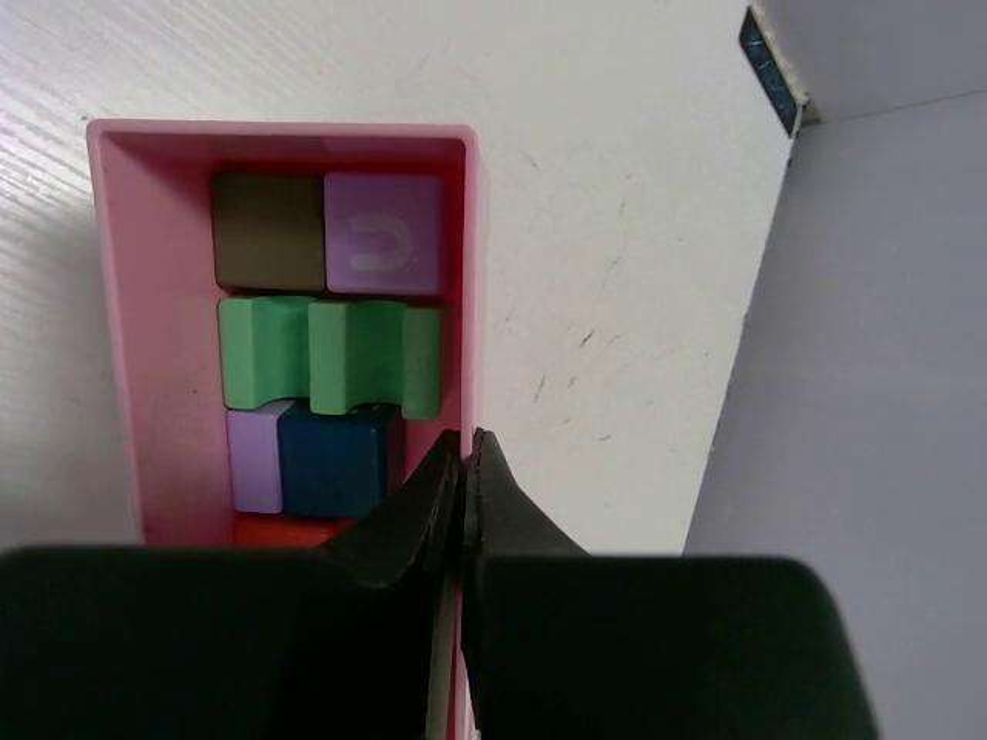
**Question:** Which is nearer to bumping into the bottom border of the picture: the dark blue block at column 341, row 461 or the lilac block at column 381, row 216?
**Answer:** the dark blue block

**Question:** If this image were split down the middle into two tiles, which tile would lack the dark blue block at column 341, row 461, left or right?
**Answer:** right

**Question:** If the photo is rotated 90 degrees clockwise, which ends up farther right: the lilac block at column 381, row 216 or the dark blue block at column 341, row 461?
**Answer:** the lilac block

